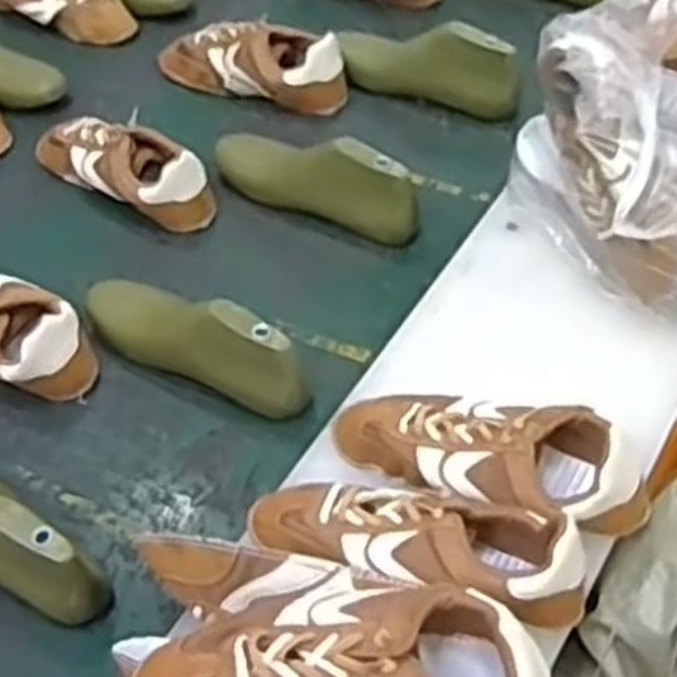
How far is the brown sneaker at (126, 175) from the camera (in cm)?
108.6
